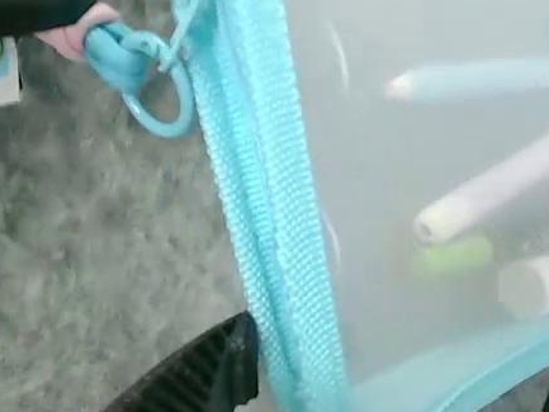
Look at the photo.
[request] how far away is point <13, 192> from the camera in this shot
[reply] Depth: 18.8 centimeters.
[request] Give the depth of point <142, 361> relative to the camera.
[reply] Roughly 18.7 centimeters.
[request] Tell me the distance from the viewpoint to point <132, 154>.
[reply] Close to 19.6 centimeters.
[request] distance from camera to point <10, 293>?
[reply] About 18.4 centimeters from the camera.
